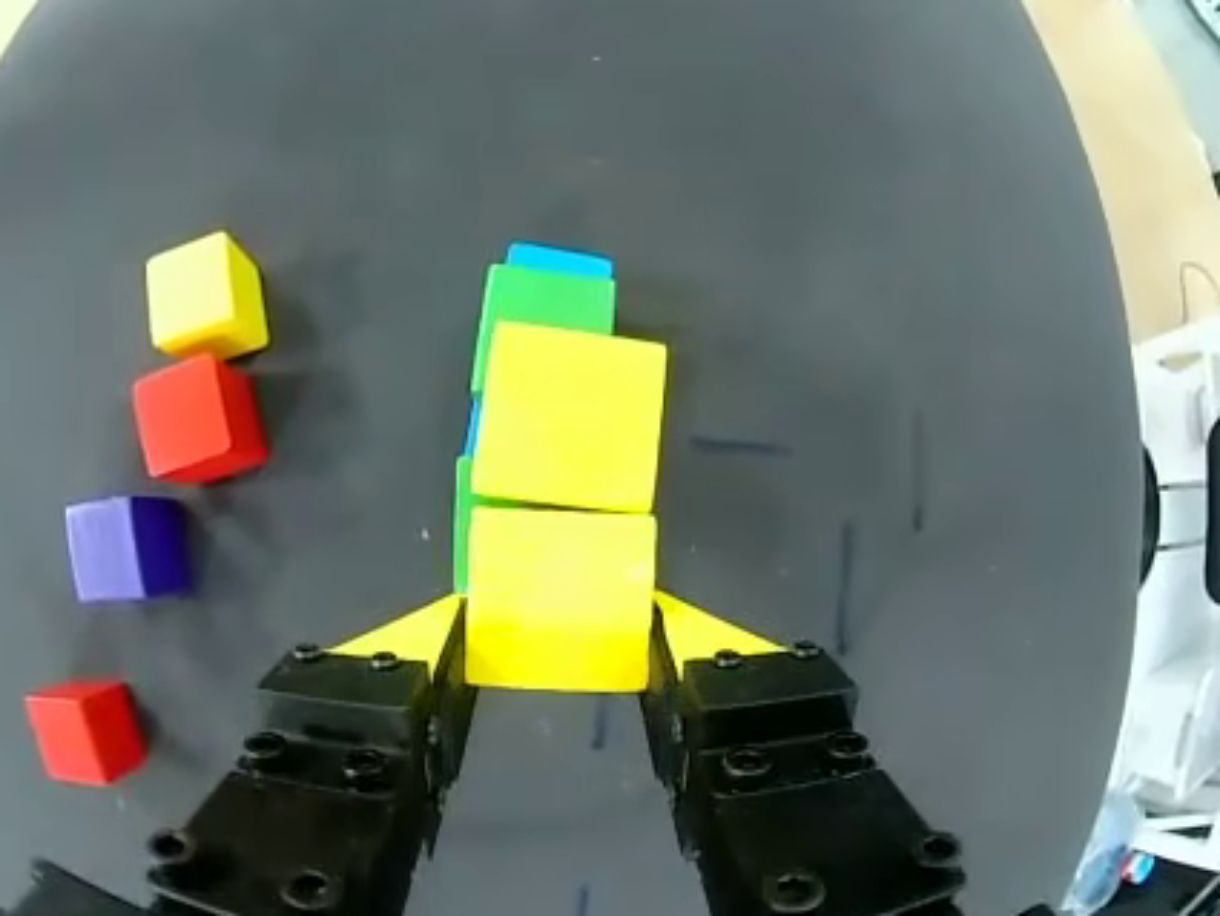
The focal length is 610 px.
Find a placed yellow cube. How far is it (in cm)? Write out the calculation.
Location: (569, 437)
Opposite edges: (483, 408), (660, 430)
Span in pixels = √((660 − 483)² + (430 − 408)²) = 178 px
Real span ≈ 2.9 cm
Depth = focal length × real span ÷ span in pixels = 610 × 2.9 ÷ 178 = 9.9 cm
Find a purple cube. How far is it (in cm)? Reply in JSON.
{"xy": [130, 544], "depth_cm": 13.4}
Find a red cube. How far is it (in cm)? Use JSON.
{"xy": [199, 414], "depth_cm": 14.6}
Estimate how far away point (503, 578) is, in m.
0.089
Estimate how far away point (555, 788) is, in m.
0.162
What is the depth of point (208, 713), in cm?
15.2
